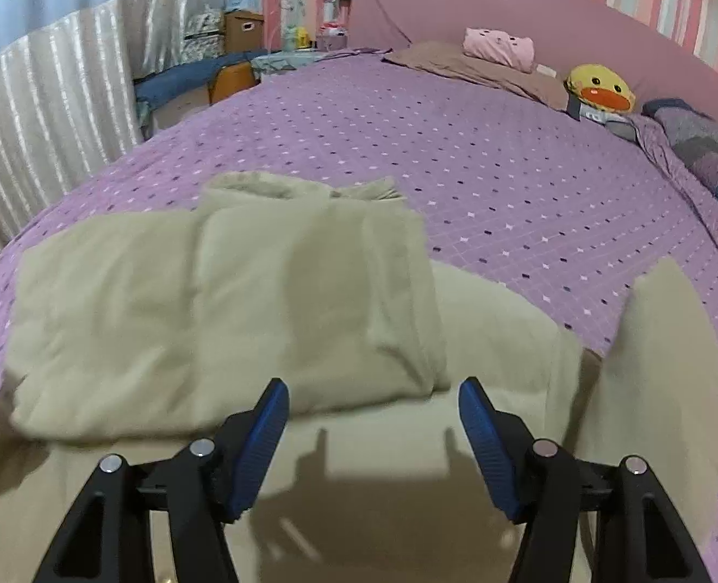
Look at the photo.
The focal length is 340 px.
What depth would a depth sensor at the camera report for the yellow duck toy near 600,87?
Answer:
87.3 cm
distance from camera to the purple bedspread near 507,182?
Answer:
48.0 cm
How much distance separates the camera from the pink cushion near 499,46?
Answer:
99.1 cm
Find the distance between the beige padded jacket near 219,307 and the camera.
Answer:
21.0 cm
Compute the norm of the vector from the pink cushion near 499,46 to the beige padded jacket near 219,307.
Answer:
141.8 cm
